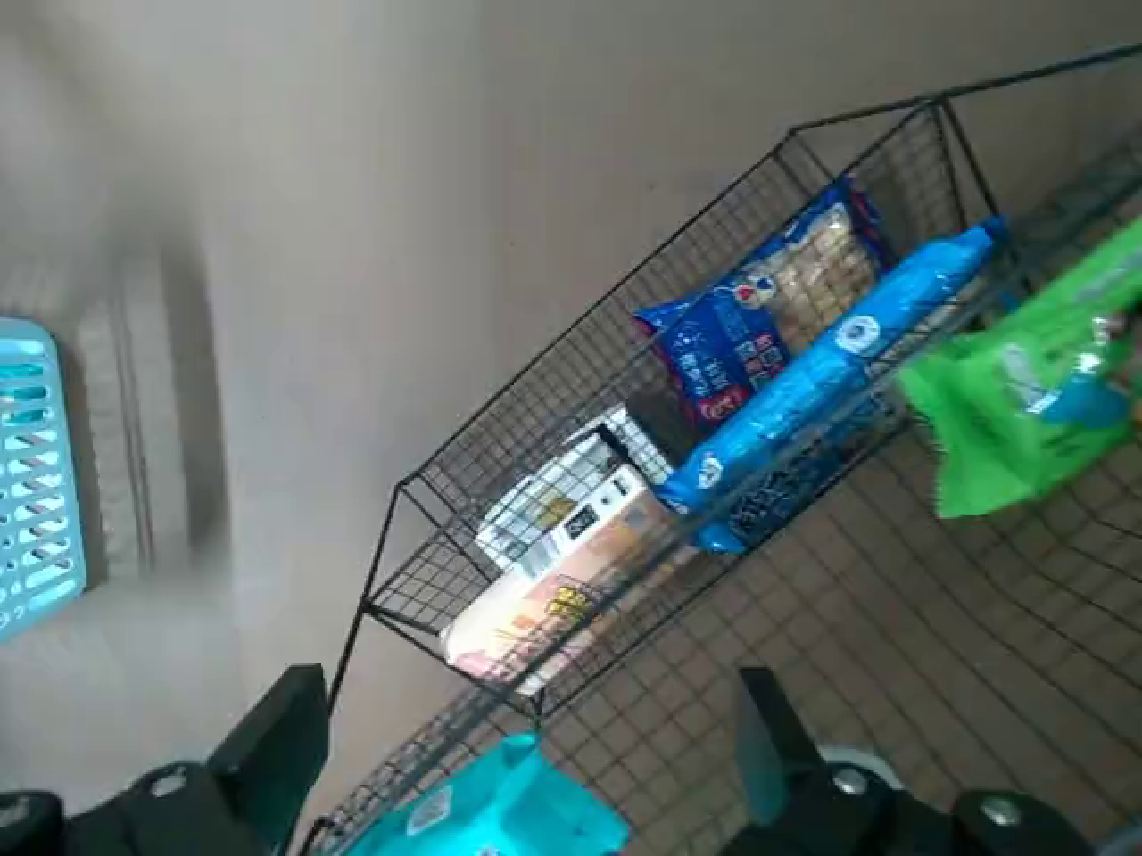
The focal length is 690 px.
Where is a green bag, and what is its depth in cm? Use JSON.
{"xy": [1025, 400], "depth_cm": 18.7}
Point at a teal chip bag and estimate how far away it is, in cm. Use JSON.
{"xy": [509, 803], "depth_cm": 22.1}
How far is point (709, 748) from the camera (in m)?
0.620
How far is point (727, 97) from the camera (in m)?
0.544
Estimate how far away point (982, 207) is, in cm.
53.9
